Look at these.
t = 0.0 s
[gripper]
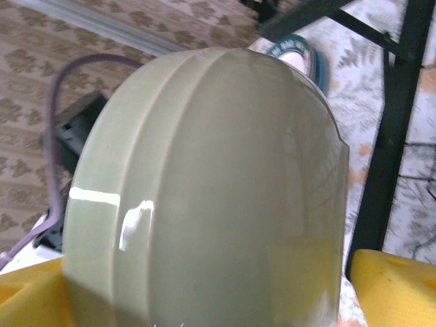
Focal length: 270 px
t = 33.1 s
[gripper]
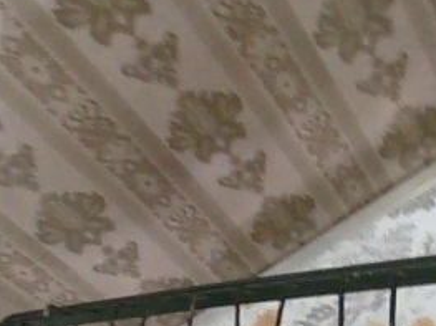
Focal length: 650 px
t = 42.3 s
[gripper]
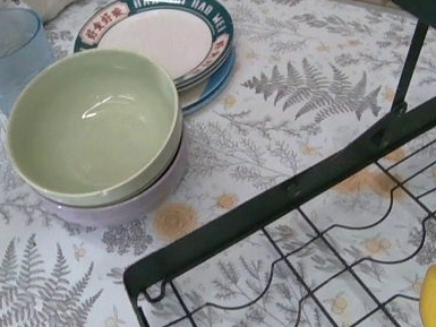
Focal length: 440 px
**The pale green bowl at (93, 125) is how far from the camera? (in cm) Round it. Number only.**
44

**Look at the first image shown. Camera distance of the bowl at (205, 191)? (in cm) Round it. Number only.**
7

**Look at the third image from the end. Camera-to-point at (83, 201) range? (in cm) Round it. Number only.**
7

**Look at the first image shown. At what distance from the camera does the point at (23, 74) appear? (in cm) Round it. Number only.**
71

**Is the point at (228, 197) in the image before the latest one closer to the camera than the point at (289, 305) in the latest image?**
No.

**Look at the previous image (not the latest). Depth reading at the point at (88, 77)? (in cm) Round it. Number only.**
49

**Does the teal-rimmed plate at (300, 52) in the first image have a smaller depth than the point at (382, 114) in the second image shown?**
Yes.

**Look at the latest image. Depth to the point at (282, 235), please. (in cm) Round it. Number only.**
41

